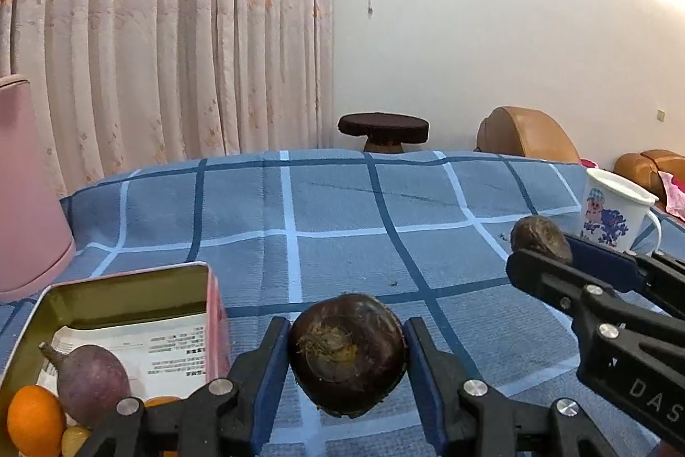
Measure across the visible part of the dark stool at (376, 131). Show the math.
True size ≈ 59.3 cm
Edges: (338, 128), (428, 136)
Size in pixels = √((428 - 338)² + (136 - 128)²) = 90 px
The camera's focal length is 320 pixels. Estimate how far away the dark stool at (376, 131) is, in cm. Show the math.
Distance = focal length · true size / size in pixels = 320 · 59.3 / 90 = 210.8 cm
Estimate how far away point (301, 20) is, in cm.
176.1
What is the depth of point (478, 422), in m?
0.06
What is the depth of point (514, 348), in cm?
19.9
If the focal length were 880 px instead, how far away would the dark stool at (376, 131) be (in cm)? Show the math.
Distance = focal length · true size / size in pixels = 880 · 59.3 / 90 = 579.8 cm
